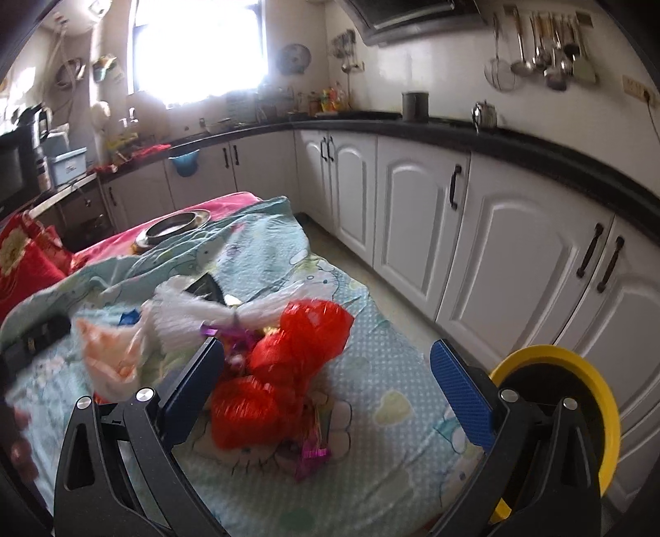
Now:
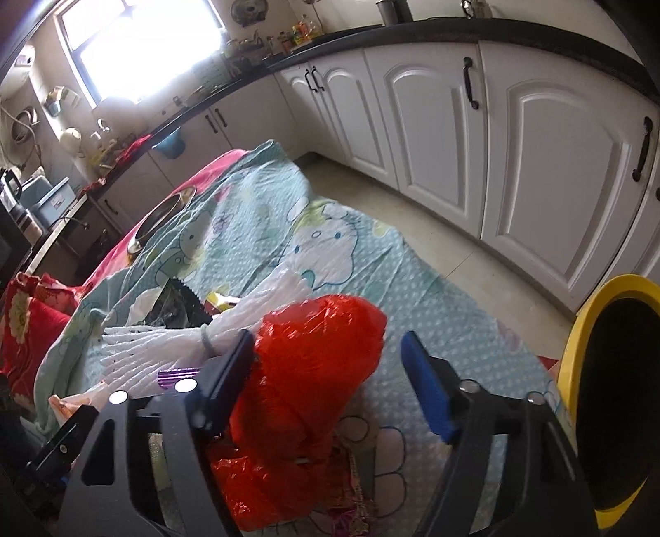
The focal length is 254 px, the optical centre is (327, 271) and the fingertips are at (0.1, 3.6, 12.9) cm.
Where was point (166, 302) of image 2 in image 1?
[201, 287]
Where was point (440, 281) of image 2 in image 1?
[388, 322]
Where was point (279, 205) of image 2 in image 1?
[284, 251]
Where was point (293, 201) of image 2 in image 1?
[296, 251]
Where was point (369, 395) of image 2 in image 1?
[331, 379]
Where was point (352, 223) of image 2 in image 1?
[336, 276]
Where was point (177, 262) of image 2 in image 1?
[189, 267]
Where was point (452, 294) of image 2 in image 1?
[395, 331]
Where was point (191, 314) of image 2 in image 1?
[220, 300]
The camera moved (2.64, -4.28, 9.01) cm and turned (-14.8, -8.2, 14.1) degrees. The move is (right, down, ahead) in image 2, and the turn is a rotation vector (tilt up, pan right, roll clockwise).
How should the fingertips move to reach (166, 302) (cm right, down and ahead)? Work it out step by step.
Match in image 1: (201, 287)
Lens distortion: too large to triangulate
Estimated depth ≈ 16.0 cm
Right of the camera ≈ -12.0 cm
Down from the camera ≈ 2.3 cm
From the fingertips = (right, down, depth) − fingertips = (-12.0, 2.3, 16.0) − (0.1, 3.6, 12.9) = (-12.1, -1.3, 3.1) cm
Between the fingers? no
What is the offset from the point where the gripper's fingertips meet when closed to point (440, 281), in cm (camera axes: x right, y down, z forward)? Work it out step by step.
Match in image 1: (388, 322)
Lens distortion: small
Corrected for the turn = (388, 322) rotated by (14.8, 8.2, -14.1) degrees = (430, 236)
Parallax in y = 236 − 281 = -45 px
Pixels from centre = 236 − 271 = -35 px
Depth = (focal length × move down − pixels from centre × move ahead) / parallax = (254 × (-4.28) − (-35) × 9.01) / (-45) = (-1087.12 − (-315.35)) / (-45) = -771.77 / (-45) = 17.2 cm
Right of the camera ≈ 8.2 cm
Down from the camera ≈ 0.7 cm
From the fingertips = (right, down, depth) − fingertips = (8.2, 0.7, 17.2) − (0.1, 3.6, 12.9) = (8.1, -2.9, 4.3) cm
Between the fingers? no
